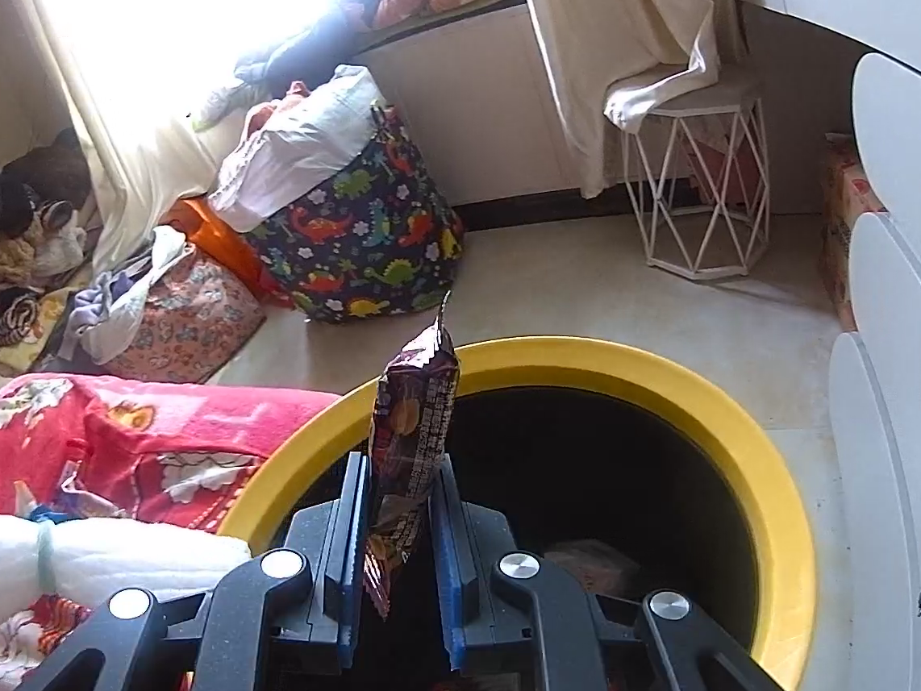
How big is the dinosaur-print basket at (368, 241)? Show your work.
Physical span ≈ 49.5 cm
Edge pixels: (301, 308), (431, 181)
Span in the image = √((431 − 301)² + (308 − 181)²) = 182 px
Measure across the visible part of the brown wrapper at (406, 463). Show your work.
Physical span ≈ 1.5 cm
Edge pixels: (370, 456), (437, 469)
Span in the image = √((437 − 370)² + (469 − 456)²) = 68 px
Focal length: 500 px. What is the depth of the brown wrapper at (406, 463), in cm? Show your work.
Distance from the camera = focal length × physical span / span in the image = 500 × 1.5 / 68 = 11.0 cm
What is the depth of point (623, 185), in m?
1.170
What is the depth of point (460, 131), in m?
1.296
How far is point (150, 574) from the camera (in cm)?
12.2
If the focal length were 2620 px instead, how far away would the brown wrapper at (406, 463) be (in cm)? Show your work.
Distance from the camera = focal length × physical span / span in the image = 2620 × 1.5 / 68 = 57.8 cm
